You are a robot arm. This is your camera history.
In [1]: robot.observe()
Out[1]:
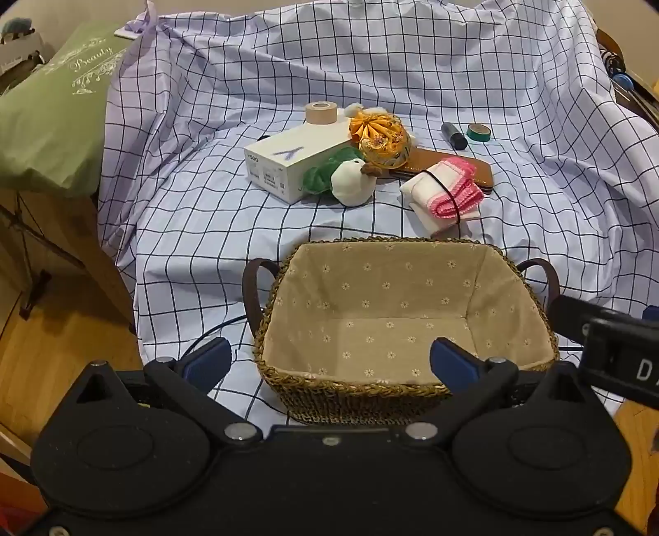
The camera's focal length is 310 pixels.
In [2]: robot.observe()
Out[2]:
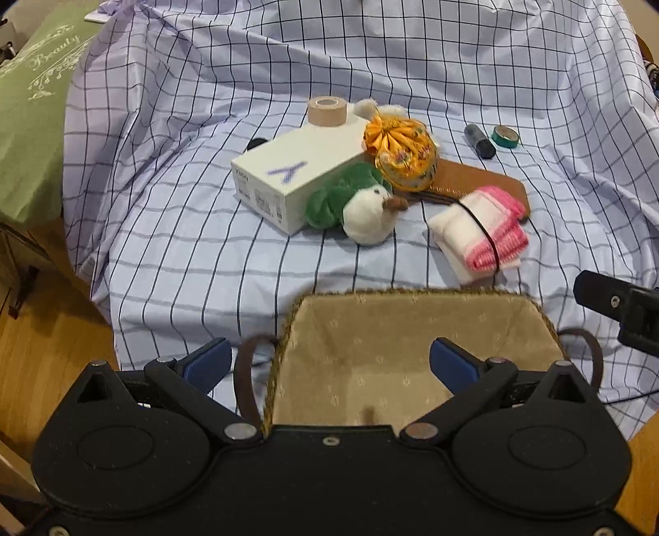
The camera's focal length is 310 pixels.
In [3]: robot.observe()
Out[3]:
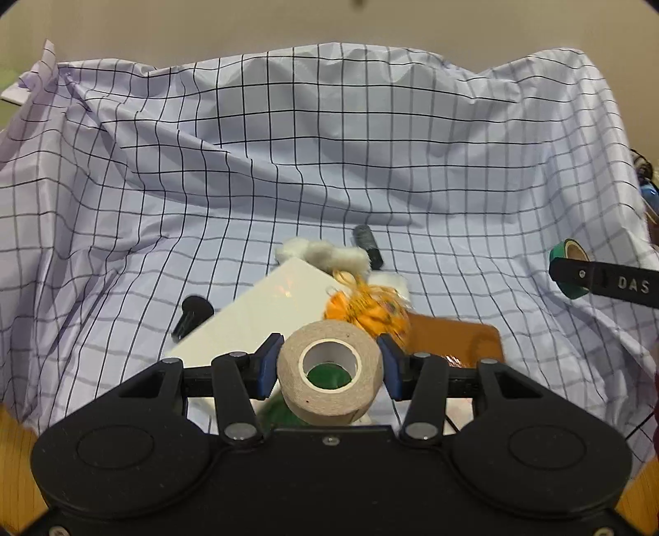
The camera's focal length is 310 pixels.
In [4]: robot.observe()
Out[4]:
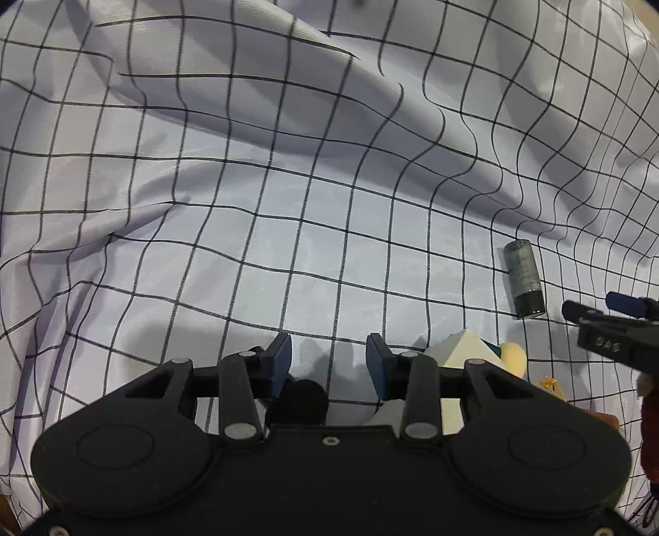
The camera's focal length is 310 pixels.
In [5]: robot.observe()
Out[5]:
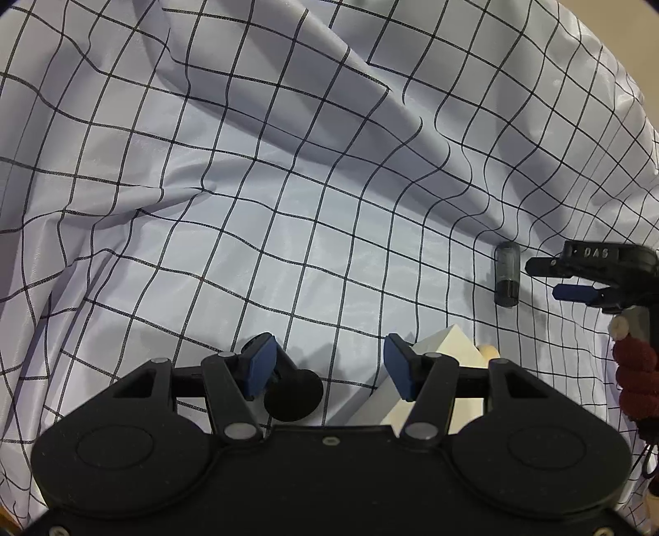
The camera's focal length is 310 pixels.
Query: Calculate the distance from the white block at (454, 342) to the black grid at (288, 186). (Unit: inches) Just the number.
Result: 6.7
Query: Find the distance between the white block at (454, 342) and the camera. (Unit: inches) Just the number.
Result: 7.1
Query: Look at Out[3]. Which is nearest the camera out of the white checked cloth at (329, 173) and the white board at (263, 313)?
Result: white board
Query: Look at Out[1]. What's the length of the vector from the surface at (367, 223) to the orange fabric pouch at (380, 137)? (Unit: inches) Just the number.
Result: 4.6
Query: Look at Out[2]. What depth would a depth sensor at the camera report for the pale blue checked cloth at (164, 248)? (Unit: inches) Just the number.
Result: 11.3
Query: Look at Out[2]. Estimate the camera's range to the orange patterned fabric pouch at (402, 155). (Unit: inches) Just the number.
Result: 10.9
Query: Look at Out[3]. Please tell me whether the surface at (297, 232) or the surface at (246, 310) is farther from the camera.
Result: surface at (297, 232)
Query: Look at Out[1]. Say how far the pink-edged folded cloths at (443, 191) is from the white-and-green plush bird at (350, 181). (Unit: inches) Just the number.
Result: 3.8
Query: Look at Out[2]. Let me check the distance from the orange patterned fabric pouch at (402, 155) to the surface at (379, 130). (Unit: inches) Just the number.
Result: 1.3
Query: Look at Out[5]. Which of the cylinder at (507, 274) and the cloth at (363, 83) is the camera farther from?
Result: cylinder
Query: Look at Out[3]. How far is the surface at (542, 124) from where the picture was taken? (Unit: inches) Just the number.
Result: 14.8
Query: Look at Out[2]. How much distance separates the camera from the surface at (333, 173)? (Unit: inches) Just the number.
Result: 10.8
